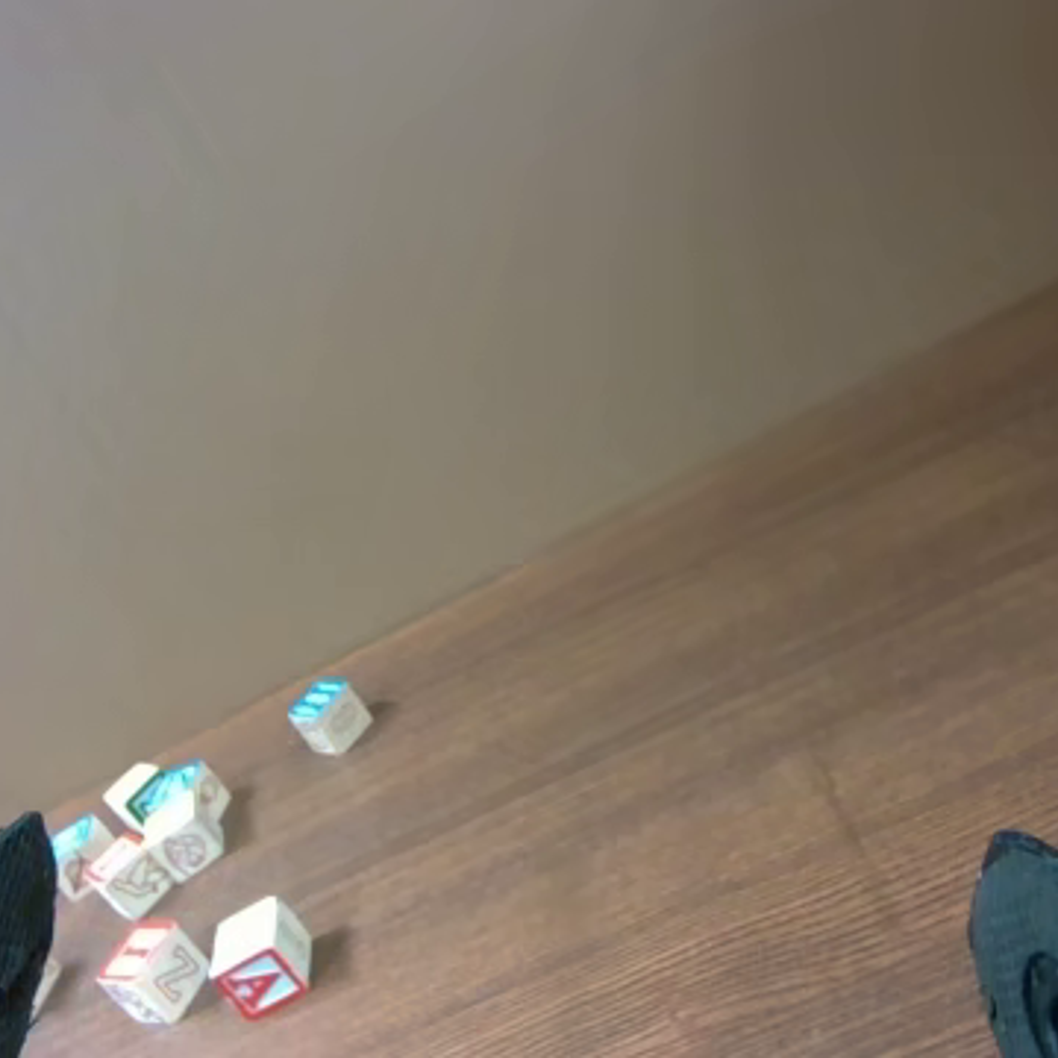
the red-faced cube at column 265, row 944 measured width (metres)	0.038
